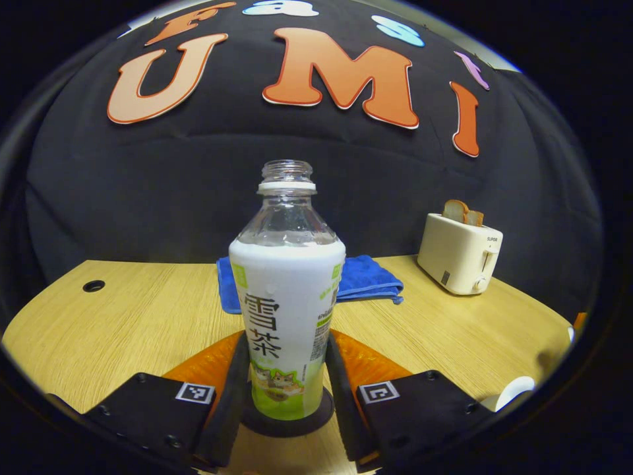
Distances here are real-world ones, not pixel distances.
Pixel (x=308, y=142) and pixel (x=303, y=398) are 16.1 in apart.
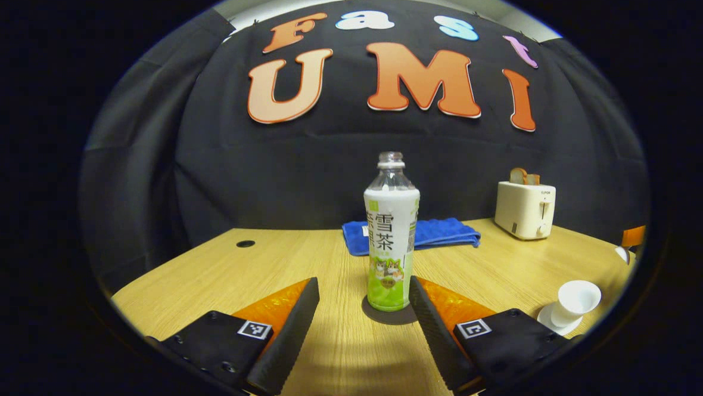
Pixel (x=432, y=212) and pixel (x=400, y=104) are 14.3 in apart.
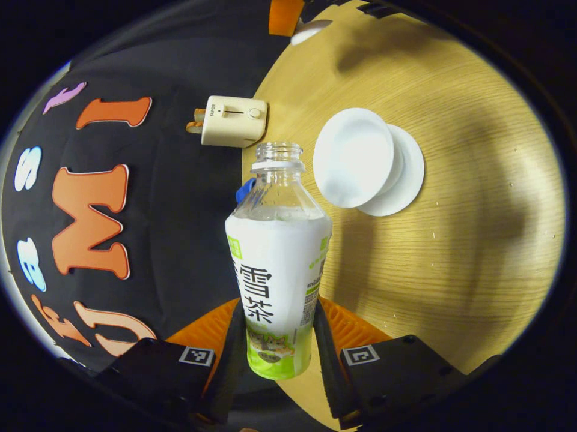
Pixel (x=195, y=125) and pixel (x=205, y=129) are 2.9 in apart.
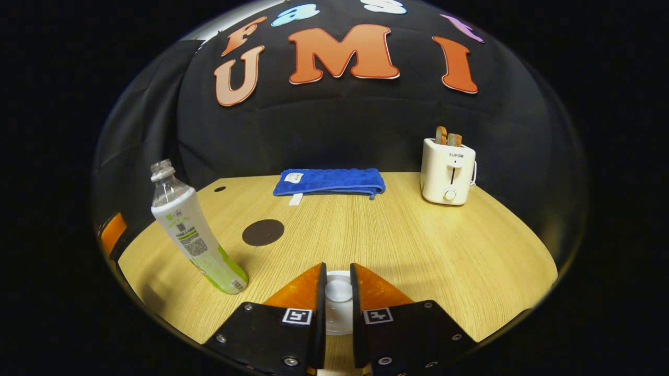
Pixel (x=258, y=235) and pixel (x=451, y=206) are 18.8 in apart.
